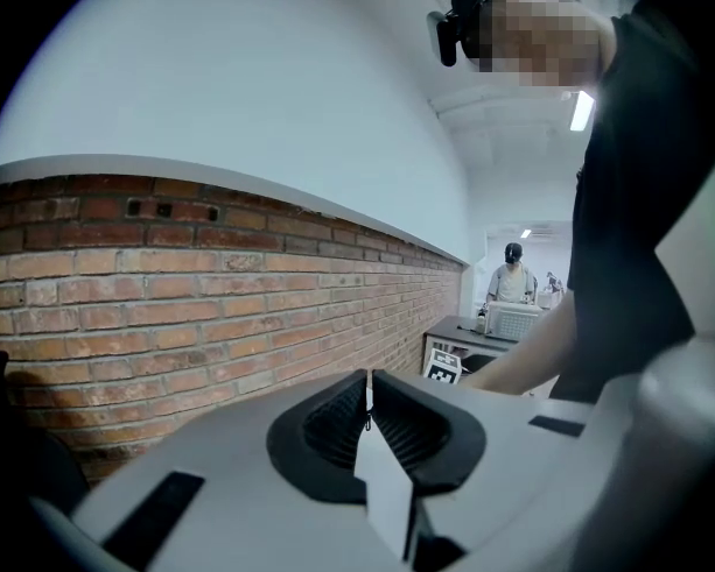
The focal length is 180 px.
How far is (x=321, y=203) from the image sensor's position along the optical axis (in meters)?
0.46

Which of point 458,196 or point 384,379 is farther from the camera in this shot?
point 458,196

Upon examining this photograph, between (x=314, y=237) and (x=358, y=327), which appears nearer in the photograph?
(x=314, y=237)

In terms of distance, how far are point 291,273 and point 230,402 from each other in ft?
1.40

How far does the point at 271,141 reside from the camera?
0.993 ft

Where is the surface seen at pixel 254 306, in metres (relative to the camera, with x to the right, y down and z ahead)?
(-0.286, 0.059, 0.452)

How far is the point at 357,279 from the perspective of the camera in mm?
759

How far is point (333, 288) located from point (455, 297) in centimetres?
220.7

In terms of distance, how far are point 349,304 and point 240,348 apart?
0.43 metres

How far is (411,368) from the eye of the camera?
4.231 feet

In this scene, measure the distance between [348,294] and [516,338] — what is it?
1.31 meters

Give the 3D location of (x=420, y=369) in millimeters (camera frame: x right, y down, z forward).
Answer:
(571, 769, 1462)

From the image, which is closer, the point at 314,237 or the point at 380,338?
the point at 314,237

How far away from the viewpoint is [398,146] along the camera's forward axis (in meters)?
0.69

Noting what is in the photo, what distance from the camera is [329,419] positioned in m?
0.07

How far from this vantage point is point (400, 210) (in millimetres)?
726

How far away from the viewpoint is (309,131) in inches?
14.37
